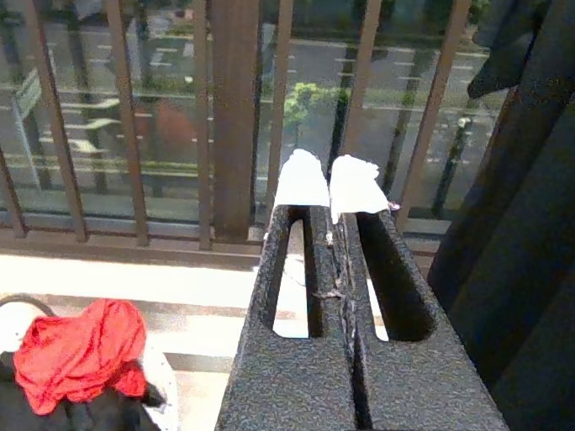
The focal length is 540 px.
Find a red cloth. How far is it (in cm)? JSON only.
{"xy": [77, 353], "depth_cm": 87.3}
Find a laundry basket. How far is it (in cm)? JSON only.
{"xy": [10, 315], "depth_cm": 96.7}
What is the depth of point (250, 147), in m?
1.004
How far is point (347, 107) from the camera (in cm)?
94.4
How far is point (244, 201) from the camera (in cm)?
109.0
